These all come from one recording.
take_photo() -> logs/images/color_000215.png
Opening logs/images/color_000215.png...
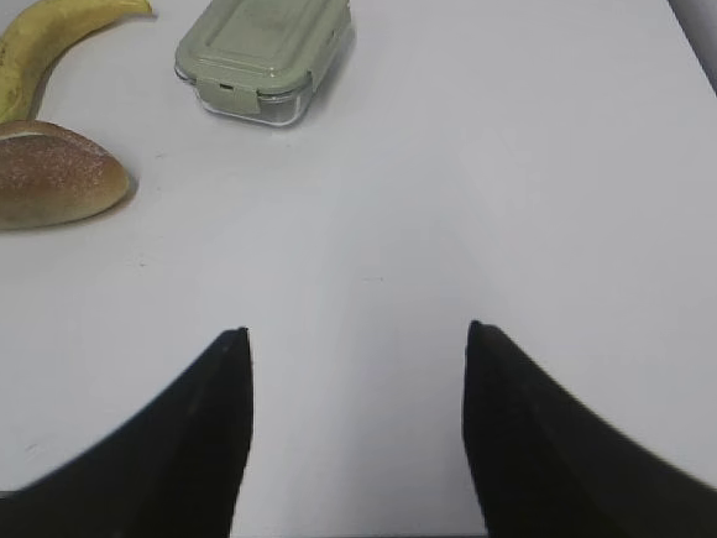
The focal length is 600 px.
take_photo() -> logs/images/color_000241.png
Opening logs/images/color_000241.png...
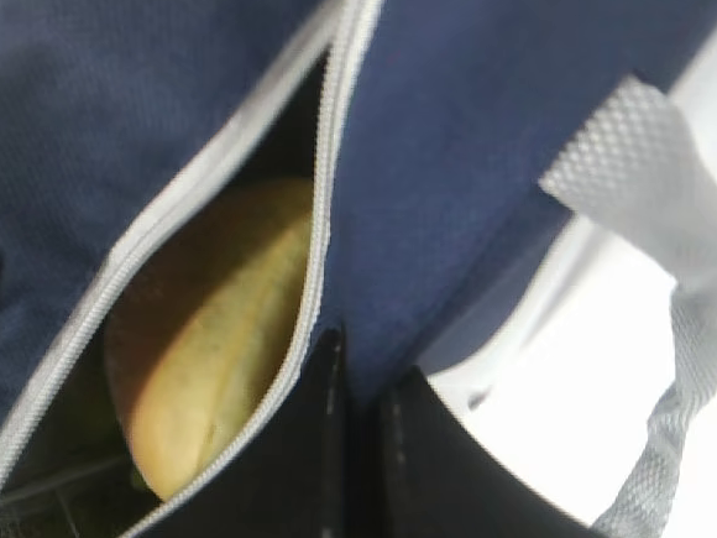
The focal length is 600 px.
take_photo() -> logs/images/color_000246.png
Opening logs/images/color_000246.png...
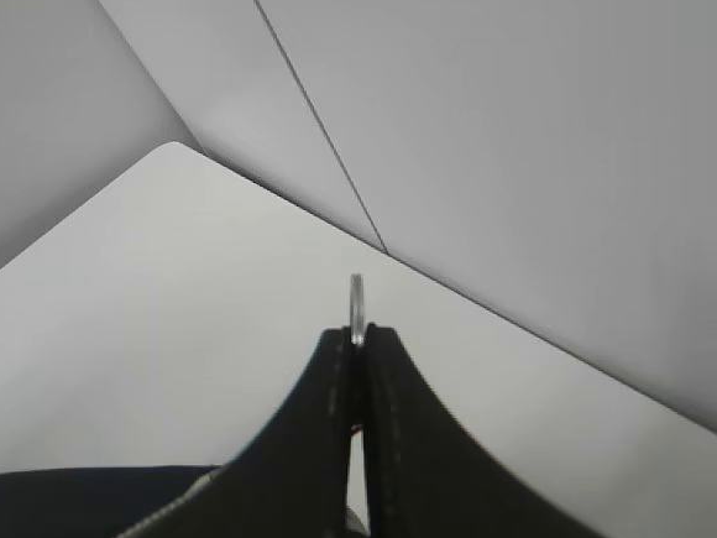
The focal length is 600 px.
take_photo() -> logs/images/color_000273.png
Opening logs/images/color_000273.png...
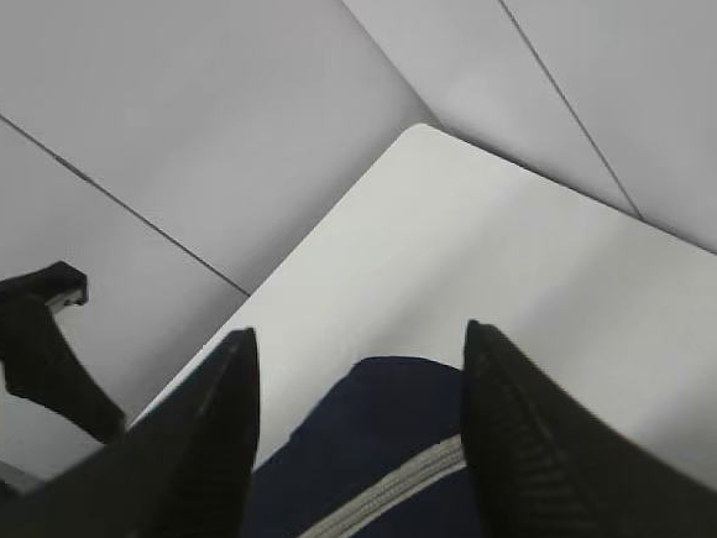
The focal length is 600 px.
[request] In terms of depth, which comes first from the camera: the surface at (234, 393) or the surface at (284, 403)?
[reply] The surface at (234, 393).
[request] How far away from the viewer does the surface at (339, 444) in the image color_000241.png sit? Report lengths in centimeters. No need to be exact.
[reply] 8 centimetres.
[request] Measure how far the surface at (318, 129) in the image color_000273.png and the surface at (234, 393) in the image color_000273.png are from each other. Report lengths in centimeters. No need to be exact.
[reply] 77 centimetres.
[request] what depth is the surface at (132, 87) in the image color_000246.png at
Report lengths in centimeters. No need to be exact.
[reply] 73 centimetres.
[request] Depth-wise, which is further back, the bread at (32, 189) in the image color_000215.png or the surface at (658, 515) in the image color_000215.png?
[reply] The bread at (32, 189) in the image color_000215.png.
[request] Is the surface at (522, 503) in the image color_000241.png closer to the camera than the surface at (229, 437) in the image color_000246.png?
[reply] Yes.
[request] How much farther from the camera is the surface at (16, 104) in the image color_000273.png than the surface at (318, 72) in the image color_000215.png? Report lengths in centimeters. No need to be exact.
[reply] 28 centimetres.
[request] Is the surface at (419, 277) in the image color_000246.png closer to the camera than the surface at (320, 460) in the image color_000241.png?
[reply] No.
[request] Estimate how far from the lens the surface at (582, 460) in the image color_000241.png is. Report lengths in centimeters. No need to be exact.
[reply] 29 centimetres.
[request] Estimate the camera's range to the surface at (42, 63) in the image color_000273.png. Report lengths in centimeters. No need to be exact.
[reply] 70 centimetres.
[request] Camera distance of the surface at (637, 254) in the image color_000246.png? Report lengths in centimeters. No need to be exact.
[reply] 23 centimetres.
